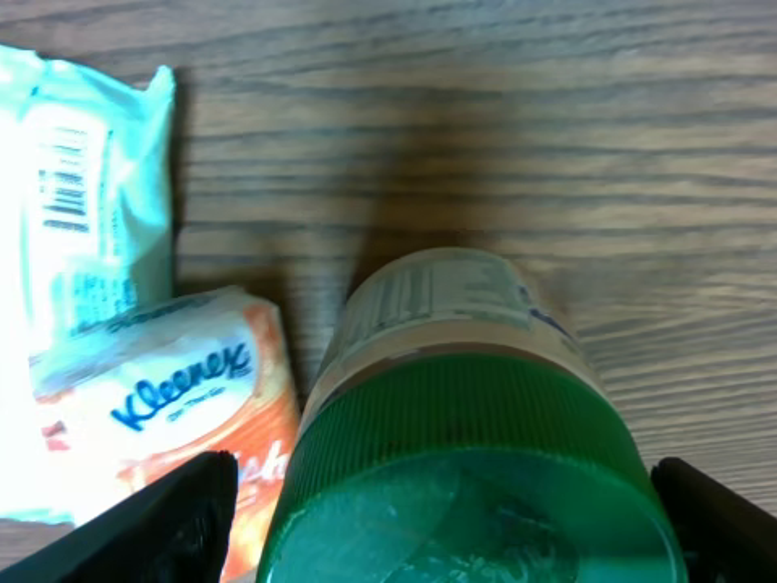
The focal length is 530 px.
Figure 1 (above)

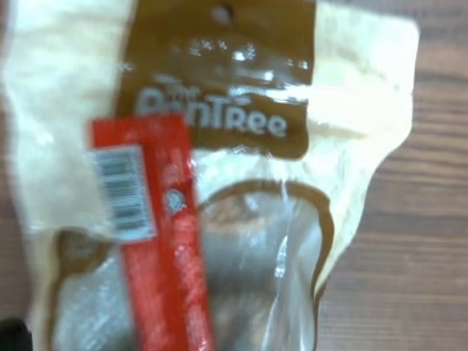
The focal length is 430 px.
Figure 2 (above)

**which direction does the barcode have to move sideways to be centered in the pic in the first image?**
right

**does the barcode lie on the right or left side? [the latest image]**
left

